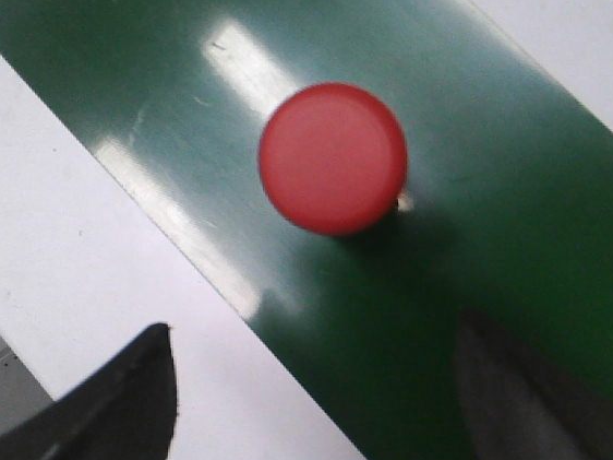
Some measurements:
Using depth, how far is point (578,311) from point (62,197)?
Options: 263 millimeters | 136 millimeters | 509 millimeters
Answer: 263 millimeters
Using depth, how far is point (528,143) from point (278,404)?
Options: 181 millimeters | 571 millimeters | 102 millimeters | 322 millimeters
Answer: 181 millimeters
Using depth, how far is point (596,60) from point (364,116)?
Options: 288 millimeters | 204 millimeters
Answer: 204 millimeters
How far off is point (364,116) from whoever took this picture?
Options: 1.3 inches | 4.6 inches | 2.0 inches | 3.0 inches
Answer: 4.6 inches
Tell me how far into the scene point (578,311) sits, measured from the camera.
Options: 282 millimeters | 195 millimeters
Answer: 195 millimeters
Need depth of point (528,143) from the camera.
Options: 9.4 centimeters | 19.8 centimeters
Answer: 19.8 centimeters
